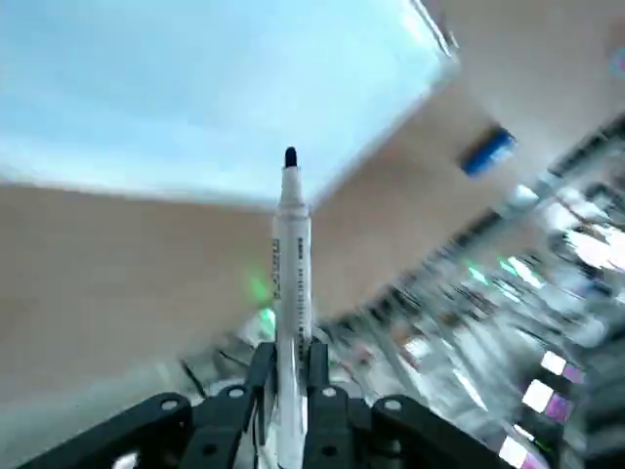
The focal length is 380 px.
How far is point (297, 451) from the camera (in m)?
0.14
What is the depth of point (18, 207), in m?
0.32
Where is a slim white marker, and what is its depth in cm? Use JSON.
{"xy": [291, 220], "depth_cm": 13.7}
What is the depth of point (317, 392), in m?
0.11
